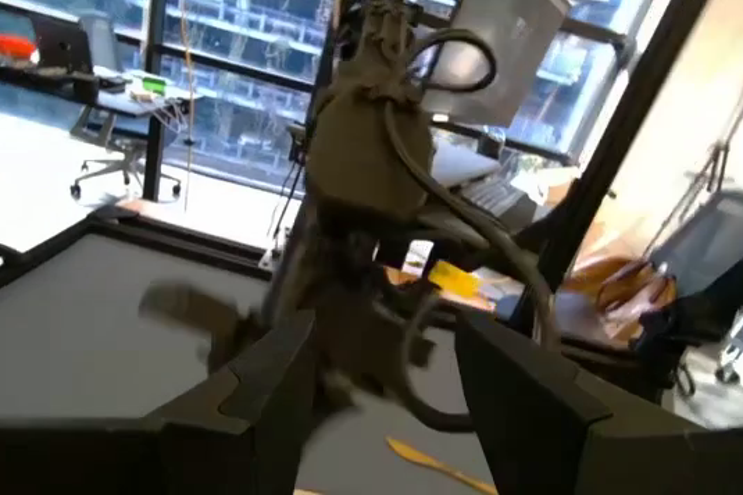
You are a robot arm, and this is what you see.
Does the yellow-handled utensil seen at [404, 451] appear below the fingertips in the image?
Yes.
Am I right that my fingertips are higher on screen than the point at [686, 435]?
Yes.
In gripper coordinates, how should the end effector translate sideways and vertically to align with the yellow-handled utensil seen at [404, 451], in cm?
Right 5.6 cm, then down 31.7 cm.
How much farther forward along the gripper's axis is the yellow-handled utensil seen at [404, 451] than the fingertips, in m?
0.287 m.
